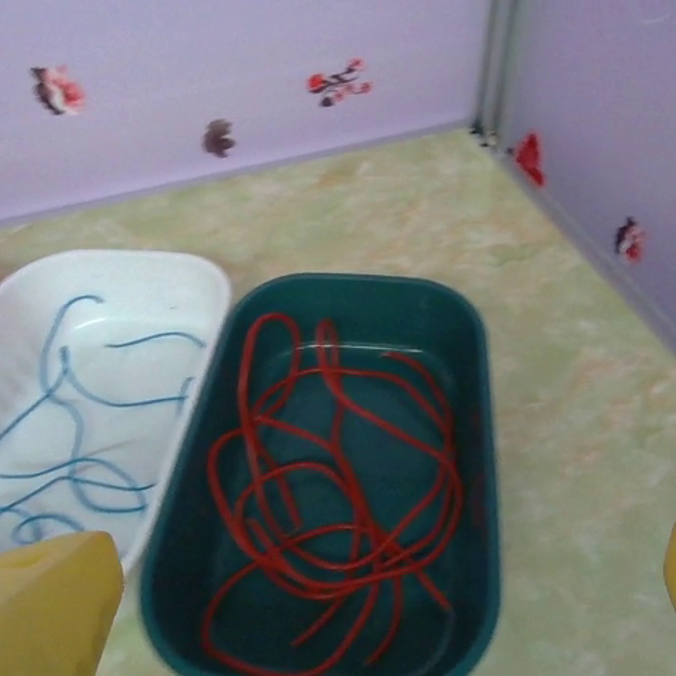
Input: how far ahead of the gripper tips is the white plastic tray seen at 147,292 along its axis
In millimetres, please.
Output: 319 millimetres
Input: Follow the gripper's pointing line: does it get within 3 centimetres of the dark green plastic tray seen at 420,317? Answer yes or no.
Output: no
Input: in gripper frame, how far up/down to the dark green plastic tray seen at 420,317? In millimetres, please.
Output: 74 millimetres down
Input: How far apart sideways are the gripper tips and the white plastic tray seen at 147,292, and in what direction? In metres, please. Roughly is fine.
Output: 0.18 metres to the left
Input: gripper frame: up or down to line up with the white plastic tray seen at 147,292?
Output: down
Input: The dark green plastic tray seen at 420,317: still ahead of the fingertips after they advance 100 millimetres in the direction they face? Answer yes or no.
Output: yes
